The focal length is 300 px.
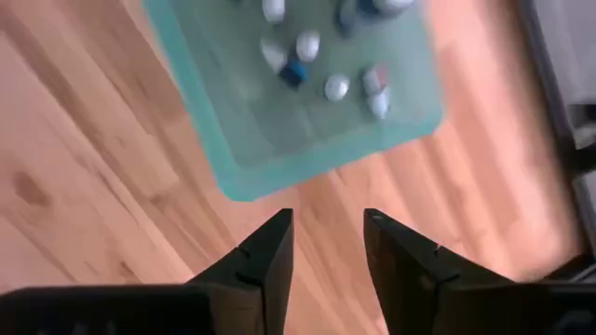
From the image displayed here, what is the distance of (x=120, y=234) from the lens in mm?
277

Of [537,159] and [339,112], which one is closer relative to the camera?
[339,112]

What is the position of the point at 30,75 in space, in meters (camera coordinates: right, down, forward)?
(-0.212, -0.072, 0.233)

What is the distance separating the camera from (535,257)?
1.280 ft

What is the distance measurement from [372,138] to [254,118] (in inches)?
4.64

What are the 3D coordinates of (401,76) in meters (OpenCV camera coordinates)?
(0.098, -0.089, 0.293)

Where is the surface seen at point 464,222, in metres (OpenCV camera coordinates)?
(0.192, 0.065, 0.352)

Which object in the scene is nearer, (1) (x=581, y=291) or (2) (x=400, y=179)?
(1) (x=581, y=291)

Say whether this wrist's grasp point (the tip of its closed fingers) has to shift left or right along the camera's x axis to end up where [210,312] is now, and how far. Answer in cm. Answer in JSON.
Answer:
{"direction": "left", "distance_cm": 2.1}

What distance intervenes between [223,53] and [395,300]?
0.790ft

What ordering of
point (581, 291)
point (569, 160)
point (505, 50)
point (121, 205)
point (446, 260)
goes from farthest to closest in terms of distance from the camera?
point (569, 160), point (505, 50), point (121, 205), point (446, 260), point (581, 291)

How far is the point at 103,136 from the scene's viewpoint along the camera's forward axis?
10.01 inches

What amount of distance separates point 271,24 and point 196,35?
6.4 cm

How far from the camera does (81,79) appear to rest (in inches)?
9.48

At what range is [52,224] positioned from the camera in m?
0.263

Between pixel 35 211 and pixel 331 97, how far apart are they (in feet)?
0.918

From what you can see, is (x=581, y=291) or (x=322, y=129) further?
(x=322, y=129)

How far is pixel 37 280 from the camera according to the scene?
0.893ft

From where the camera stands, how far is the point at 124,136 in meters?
0.257

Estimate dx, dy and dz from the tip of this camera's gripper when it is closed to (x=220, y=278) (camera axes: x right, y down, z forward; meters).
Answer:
(-0.027, 0.004, -0.050)

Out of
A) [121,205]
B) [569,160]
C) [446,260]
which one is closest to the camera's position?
[446,260]

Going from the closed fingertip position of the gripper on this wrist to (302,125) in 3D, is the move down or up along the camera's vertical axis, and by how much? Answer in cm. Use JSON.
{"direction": "up", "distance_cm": 5.9}

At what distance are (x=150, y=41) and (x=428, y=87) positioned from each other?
0.259m

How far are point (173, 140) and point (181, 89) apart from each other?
45 mm

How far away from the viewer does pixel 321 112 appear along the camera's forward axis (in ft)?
0.940

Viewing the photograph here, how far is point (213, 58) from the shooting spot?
256mm

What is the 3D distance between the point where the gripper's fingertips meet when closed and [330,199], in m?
0.203
